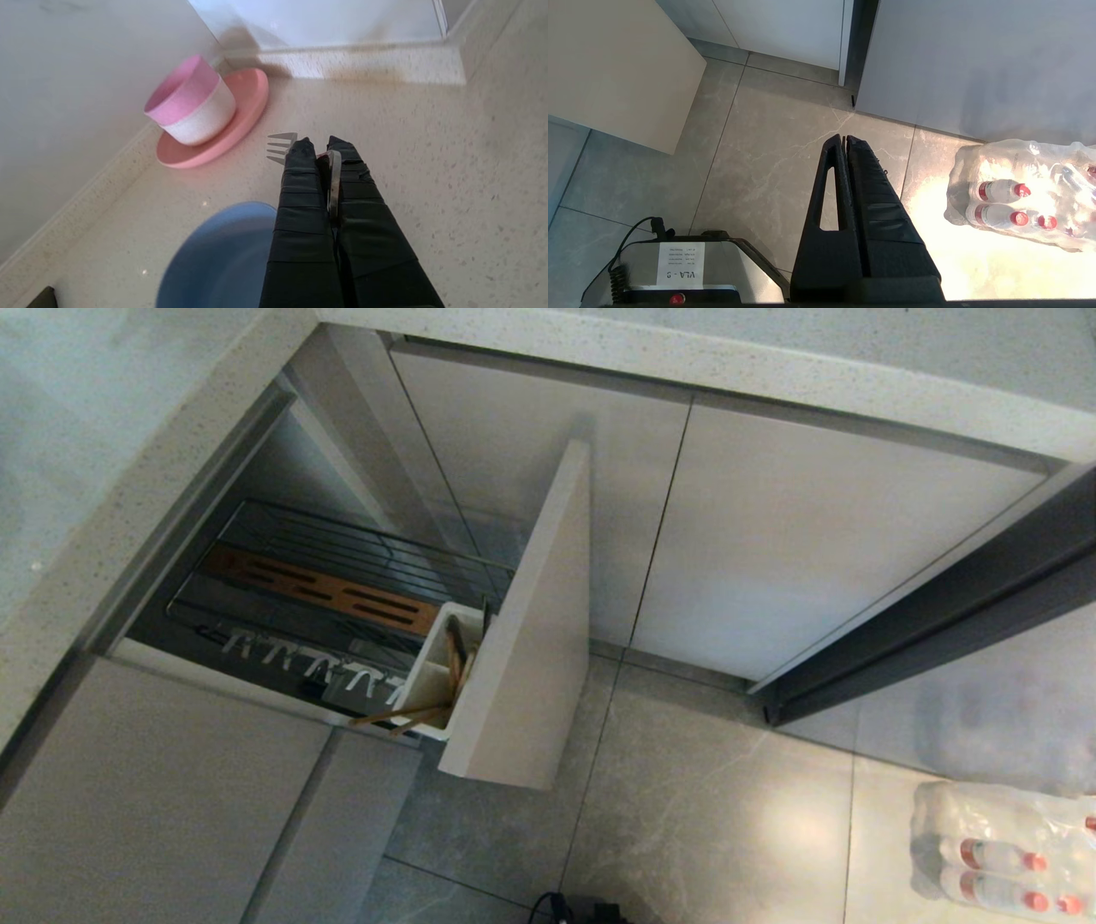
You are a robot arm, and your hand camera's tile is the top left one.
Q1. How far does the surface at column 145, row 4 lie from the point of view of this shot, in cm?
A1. 57.2 centimetres

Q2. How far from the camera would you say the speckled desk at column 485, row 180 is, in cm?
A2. 24.0 centimetres

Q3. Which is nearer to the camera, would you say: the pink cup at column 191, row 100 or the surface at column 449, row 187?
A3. the surface at column 449, row 187

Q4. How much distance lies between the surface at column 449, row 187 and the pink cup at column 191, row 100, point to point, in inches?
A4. 12.3 inches

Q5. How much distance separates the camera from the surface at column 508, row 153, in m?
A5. 0.244 metres

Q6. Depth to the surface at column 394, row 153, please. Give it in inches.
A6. 12.0 inches

